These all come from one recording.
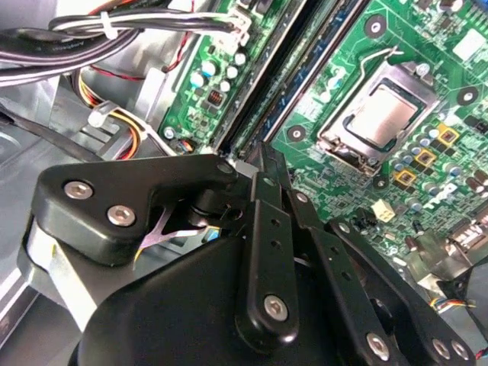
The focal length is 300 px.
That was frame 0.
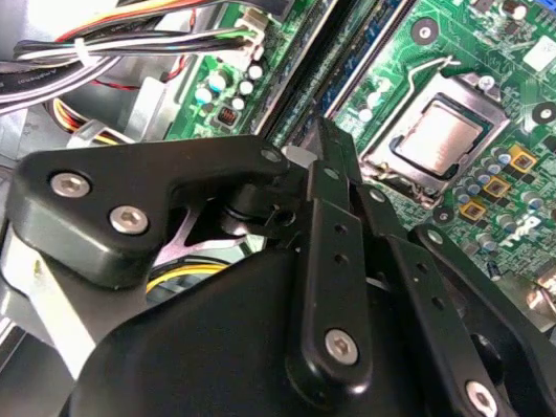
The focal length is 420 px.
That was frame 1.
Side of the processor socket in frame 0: right.
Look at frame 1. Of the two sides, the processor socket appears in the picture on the right.
